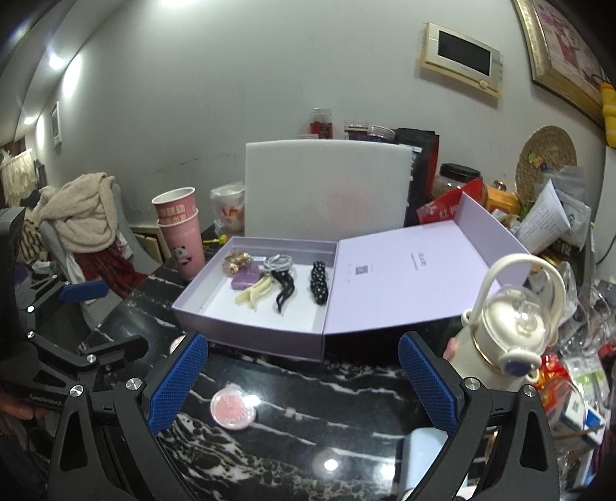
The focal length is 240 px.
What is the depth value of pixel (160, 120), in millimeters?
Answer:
It's roughly 671 millimeters from the lens.
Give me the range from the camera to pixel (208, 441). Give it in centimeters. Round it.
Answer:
Roughly 19 centimeters from the viewpoint.
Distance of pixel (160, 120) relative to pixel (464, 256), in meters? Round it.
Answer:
That's roughly 1.03 meters.
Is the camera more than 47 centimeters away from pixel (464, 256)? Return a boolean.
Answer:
false
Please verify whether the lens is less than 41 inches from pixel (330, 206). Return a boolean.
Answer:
true
